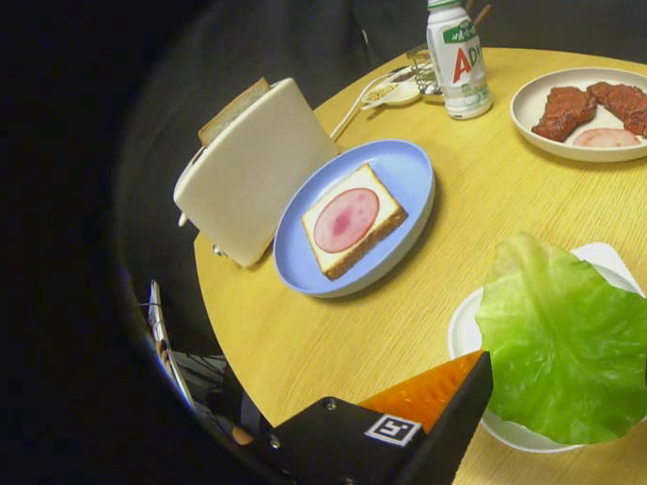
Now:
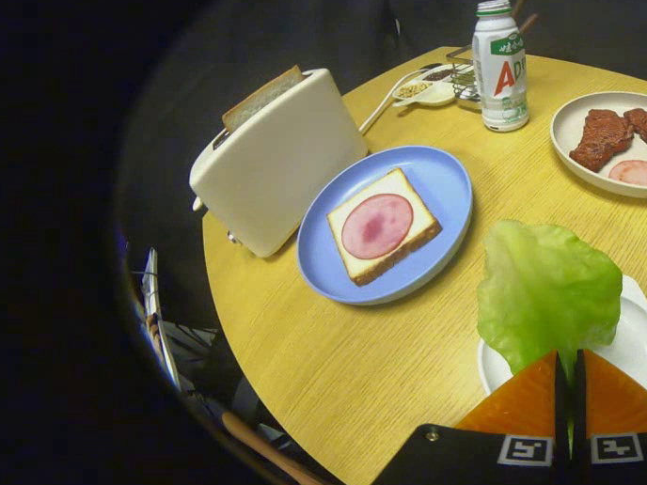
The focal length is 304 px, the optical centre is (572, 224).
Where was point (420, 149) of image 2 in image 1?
[386, 143]
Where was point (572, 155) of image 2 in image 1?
[534, 130]
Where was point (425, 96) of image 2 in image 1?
[392, 96]
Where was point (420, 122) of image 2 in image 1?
[389, 122]
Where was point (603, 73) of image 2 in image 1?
[564, 55]
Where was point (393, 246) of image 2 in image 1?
[360, 236]
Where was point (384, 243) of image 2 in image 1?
[351, 235]
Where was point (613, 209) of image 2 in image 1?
[579, 176]
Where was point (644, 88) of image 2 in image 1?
[606, 64]
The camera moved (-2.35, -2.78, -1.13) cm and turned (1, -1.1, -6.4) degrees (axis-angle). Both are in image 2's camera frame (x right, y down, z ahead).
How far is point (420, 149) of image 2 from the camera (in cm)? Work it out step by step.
In image 1: (386, 143)
Lens distortion: too large to triangulate
Estimated depth ≈ 30.5 cm
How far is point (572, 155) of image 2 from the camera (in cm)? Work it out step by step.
In image 1: (534, 130)
Lens distortion: too large to triangulate
Estimated depth ≈ 32.6 cm
